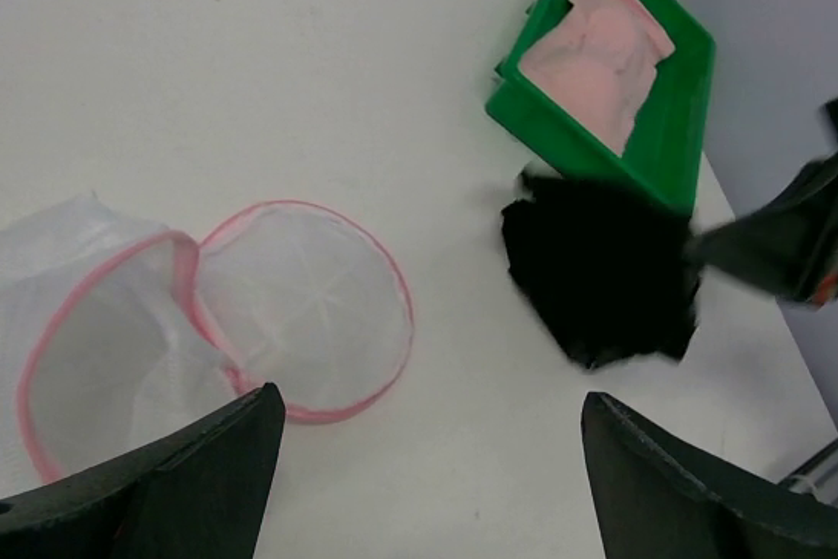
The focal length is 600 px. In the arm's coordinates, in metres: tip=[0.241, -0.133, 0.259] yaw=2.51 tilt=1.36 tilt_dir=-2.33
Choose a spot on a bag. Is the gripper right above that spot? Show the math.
Bag: at (97, 334)
Going straight down, the gripper lands at: (215, 518)
Offset right in the picture ≈ -0.081 m
Offset up in the picture ≈ 0.075 m
Picture right, in the arm's axes = (cos(yaw), sin(yaw)) = (cos(2.51), sin(2.51)) = (-0.807, 0.590)
Picture up, in the arm's axes = (-sin(yaw), cos(yaw)) = (-0.590, -0.807)
Move = offset right * picture right + offset up * picture up = -0.081 * (-0.807, 0.590) + 0.075 * (-0.590, -0.807) = (0.021, -0.108) m
Goal = tip + move = (0.241, -0.133) + (0.021, -0.108) = (0.262, -0.241) m
Length of the move = sqrt(0.021^2 + (-0.108)^2) = 0.110 m
Lined up (within 0.02 m)? 0.110 >= 0.02, so no
